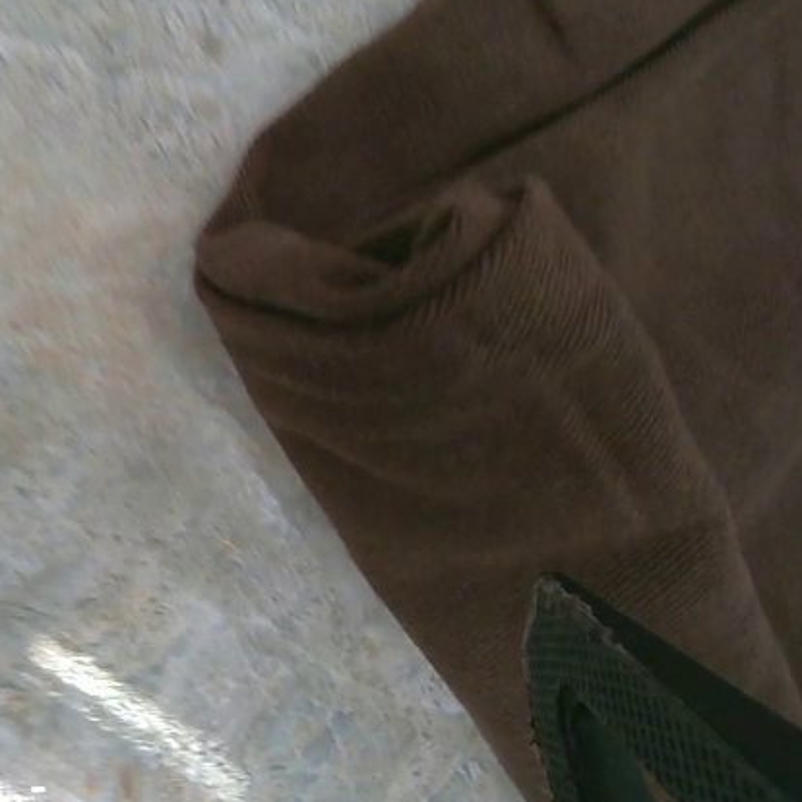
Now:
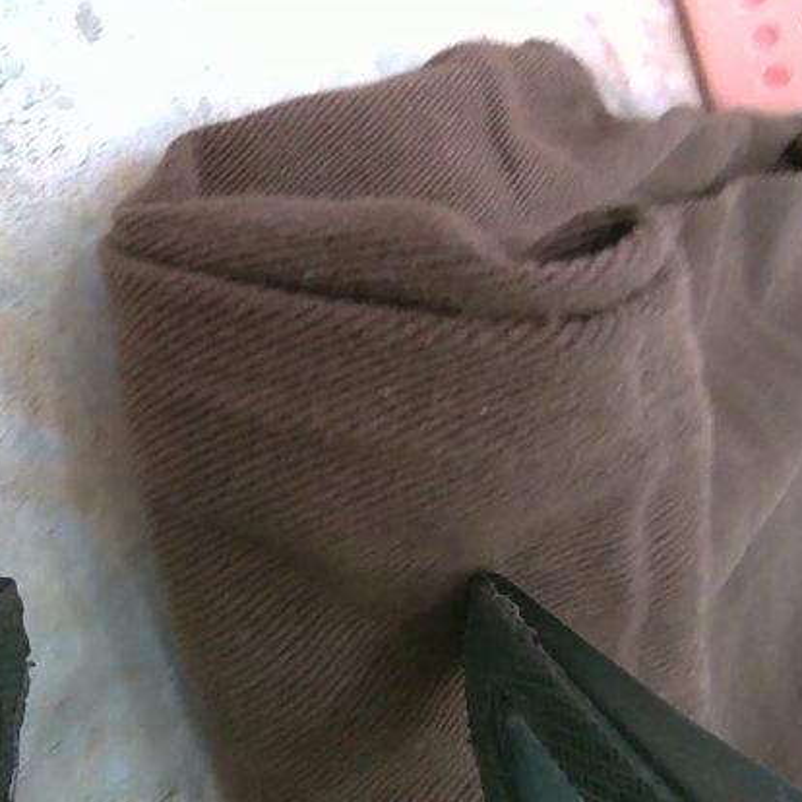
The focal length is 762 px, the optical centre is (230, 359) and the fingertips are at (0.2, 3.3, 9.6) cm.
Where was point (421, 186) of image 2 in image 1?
[466, 95]
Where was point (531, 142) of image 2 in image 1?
out of view
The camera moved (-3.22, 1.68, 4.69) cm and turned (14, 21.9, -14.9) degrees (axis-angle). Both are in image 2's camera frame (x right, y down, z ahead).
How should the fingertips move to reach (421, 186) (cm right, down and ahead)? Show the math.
In image 1: (466, 95)
Lens distortion: small
Without the rotation = (466, 95) rotated by (-14, -21.9, 14.9) degrees = (196, 325)
Disparity in x = 196 - 421 = -225 px
Pixels from centre = 196 - 230 = -34 px
Depth = (focal length * move right - pixels from centre * move ahead) / disparity = (762 * (-3.22) - (-34) * 4.69) / (-225) = (-2453.64 - (-159.46)) / (-225) = -2294.18 / (-225) = 10.2 cm
Right of the camera = (x - centre x) * depth / focal length = (421 - 230) * 10.2 / 762 = 2.6 cm
Down from the camera = (y - centre y) * depth / focal length = (186 - 359) * 10.2 / 762 = -2.3 cm
From the fingertips = (right, down, depth) - fingertips = (2.6, -2.3, 10.2) - (0.2, 3.3, 9.6) = (2.4, -5.6, 0.6) cm
Between the fingers? no
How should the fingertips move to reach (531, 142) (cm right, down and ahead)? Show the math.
In image 1: out of view, so can't triangulate
Depth: about 12.6 cm
Right of the camera = (x - centre x) * depth / focal length = (531 - 230) * 12.6 / 762 = 5.0 cm
Down from the camera = (y - centre y) * depth / focal length = (142 - 359) * 12.6 / 762 = -3.6 cm
From the fingertips = (right, down, depth) - fingertips = (5.0, -3.6, 12.6) - (0.2, 3.3, 9.6) = (4.8, -6.9, 3.0) cm
Between the fingers? no
